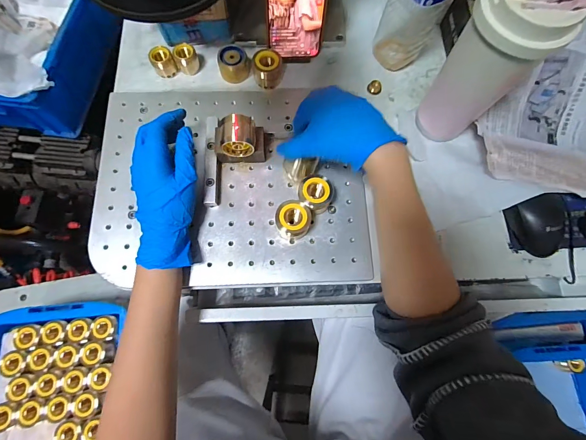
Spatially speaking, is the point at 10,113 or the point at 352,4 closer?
the point at 352,4

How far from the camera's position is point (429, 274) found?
1.024 ft

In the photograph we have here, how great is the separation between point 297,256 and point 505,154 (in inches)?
11.62

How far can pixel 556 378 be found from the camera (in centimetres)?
66.5

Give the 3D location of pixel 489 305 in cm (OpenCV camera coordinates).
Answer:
(30.3, 13.2, 46.6)

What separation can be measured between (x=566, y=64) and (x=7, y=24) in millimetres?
1055

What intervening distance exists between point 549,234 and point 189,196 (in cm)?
43.3

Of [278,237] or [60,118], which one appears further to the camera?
[60,118]

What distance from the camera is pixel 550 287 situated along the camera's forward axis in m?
0.430

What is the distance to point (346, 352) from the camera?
484 millimetres

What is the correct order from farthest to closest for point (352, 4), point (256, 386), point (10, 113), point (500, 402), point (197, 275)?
point (256, 386) → point (10, 113) → point (352, 4) → point (197, 275) → point (500, 402)

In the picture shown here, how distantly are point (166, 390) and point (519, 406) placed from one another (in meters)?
0.322

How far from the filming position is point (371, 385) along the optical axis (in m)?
0.456

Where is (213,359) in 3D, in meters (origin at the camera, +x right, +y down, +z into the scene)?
(-0.119, 0.209, 0.452)

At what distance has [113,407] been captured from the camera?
0.288 m

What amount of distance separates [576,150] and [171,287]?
1.798 ft

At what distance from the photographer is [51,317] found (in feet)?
1.709

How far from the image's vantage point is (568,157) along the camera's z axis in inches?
15.87

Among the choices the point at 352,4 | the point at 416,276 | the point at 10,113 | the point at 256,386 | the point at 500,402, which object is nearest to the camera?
the point at 500,402

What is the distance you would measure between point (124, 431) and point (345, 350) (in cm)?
31.6

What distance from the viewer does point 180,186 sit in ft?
1.075

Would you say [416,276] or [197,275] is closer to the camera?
[416,276]

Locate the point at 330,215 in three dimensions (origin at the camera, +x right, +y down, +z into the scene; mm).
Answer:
(47, -6, 384)
